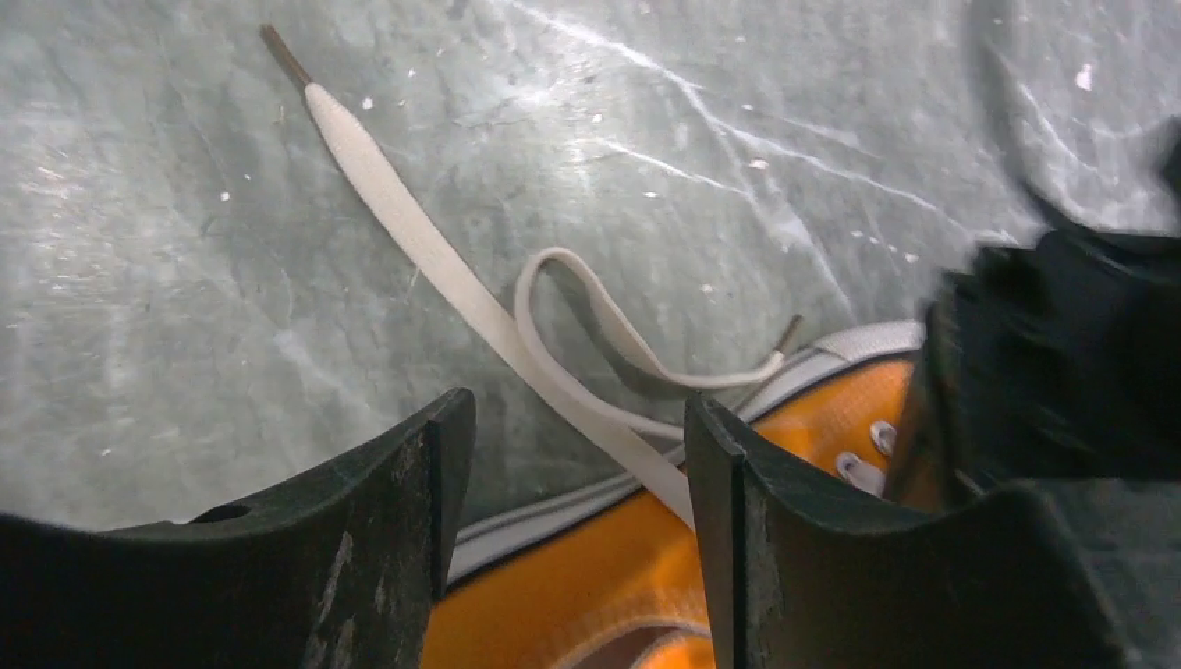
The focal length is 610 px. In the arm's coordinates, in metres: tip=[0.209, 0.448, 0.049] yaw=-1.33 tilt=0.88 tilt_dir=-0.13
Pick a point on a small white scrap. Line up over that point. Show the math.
Small white scrap: at (1084, 80)
Going straight down, the gripper lands at: (527, 382)
Error right in the picture ≈ 0.267 m
Error up in the picture ≈ 0.128 m
Picture right, in the arm's axes = (cos(yaw), sin(yaw)) = (cos(-1.33), sin(-1.33)) = (0.238, -0.971)
Picture up, in the arm's axes = (-sin(yaw), cos(yaw)) = (0.971, 0.238)
Move = error right × picture right + error up × picture up = 0.267 × (0.238, -0.971) + 0.128 × (0.971, 0.238) = (0.188, -0.229) m
Goal = tip + move = (0.209, 0.448) + (0.188, -0.229) = (0.397, 0.219) m
Distance to move = √(0.188² + (-0.229)²) = 0.296 m
Lined up already (within 0.02 m)? 0.296 ≥ 0.02, so no
